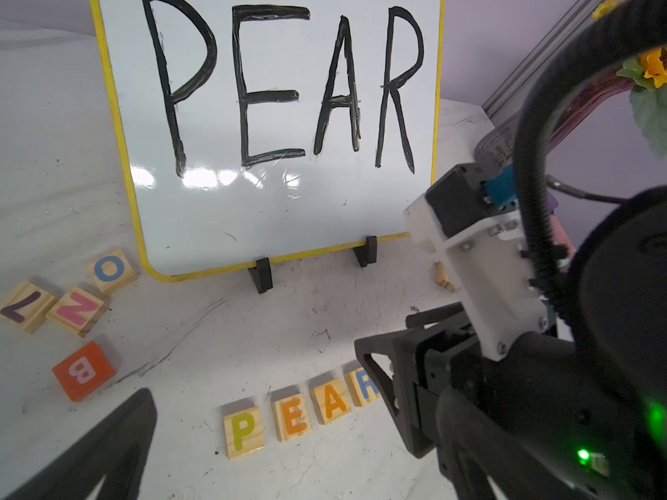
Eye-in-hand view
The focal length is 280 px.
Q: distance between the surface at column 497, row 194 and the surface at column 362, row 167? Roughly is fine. 8 inches
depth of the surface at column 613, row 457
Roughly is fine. 4 inches
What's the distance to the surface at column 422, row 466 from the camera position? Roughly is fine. 11 inches
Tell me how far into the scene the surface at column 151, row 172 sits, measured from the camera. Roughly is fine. 9 inches
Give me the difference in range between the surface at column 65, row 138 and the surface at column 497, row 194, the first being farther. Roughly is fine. 5 inches
